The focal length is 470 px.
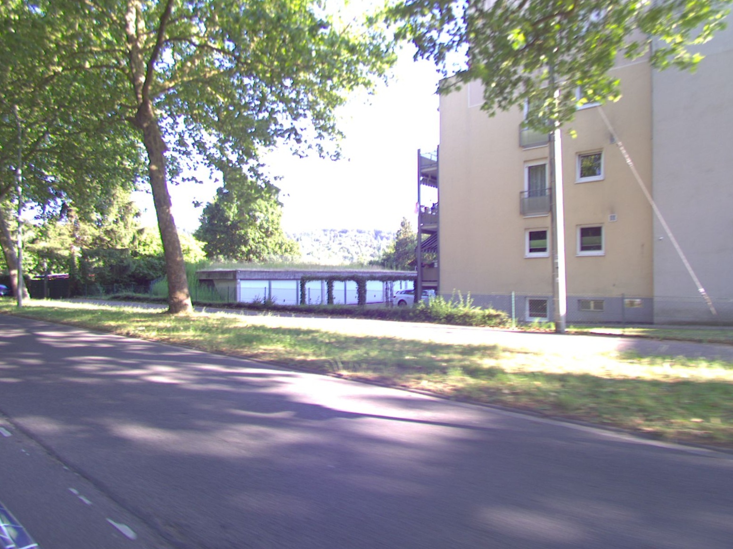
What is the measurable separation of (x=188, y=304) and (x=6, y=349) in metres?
5.89

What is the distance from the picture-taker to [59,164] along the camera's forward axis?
72.8 ft

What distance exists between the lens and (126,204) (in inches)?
1549

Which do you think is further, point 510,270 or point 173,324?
point 510,270

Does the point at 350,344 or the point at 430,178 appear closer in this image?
the point at 350,344

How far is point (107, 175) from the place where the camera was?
22.1m

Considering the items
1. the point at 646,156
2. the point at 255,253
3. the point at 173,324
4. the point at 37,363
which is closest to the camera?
the point at 37,363

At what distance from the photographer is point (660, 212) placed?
15.2 meters

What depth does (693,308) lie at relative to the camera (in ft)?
47.8

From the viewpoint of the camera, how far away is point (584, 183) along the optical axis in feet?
58.3

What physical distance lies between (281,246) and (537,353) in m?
52.2

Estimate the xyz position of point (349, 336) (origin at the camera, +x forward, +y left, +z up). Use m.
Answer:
(10.10, 0.37, -1.30)

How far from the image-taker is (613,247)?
56.3 ft

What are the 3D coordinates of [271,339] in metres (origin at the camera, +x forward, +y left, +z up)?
(9.59, 1.94, -1.29)

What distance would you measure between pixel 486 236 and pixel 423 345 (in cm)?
1233

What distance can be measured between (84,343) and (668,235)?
55.0 ft

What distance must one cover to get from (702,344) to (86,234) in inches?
1591

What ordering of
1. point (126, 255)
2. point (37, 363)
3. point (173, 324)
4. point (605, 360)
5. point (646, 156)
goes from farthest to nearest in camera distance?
1. point (126, 255)
2. point (646, 156)
3. point (173, 324)
4. point (37, 363)
5. point (605, 360)

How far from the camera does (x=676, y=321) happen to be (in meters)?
14.8

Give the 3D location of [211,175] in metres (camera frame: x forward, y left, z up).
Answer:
(14.08, 4.66, 2.89)

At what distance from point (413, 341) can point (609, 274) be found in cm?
1098

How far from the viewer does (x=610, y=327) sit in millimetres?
14700

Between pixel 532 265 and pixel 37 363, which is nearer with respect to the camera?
pixel 37 363
